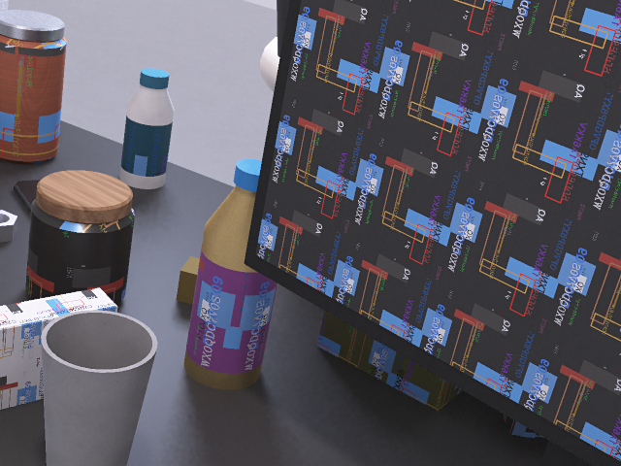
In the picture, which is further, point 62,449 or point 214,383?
point 214,383

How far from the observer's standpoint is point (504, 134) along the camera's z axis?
1.661 feet

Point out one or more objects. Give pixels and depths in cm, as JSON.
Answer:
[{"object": "jar", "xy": [30, 85], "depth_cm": 100.0}]

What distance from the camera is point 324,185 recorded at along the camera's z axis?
1.943 ft

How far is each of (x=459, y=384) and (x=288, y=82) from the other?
210 mm

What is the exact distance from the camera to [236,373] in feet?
2.395

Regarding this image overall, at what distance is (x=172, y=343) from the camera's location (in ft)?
2.557

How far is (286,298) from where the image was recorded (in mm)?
882

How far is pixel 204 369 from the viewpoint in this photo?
730mm

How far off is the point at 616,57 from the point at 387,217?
0.543 feet

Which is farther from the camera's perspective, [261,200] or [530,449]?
[530,449]

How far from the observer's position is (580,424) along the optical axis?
51.5 cm

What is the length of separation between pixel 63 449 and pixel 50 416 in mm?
22

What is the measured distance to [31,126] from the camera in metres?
1.021

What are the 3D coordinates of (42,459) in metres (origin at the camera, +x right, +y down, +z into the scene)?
(-0.175, 0.148, 0.627)

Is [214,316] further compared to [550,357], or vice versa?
[214,316]

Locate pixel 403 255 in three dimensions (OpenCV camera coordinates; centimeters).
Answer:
(5.5, 1.3, 56.6)

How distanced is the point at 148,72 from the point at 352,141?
1.622 feet
